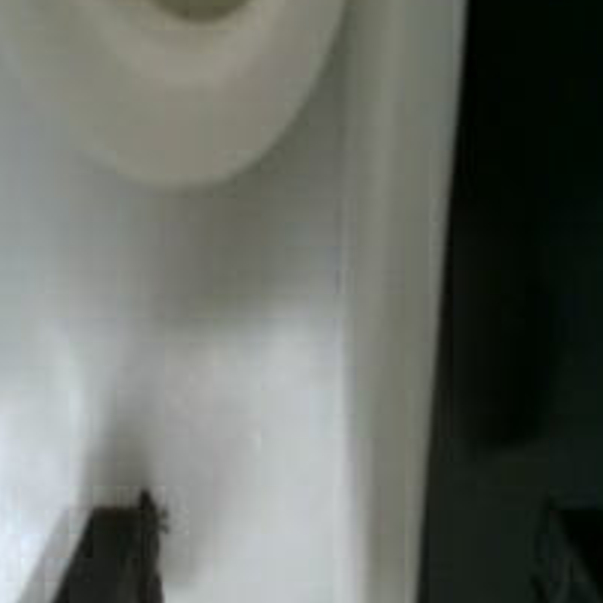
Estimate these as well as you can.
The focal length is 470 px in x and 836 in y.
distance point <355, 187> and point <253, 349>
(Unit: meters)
0.025m
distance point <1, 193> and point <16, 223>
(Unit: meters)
0.003m
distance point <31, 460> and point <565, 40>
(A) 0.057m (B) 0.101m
B
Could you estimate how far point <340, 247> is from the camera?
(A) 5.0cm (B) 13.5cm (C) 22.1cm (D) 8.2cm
D
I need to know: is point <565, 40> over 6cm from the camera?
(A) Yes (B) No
A
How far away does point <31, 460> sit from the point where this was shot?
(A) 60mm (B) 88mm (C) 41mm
B
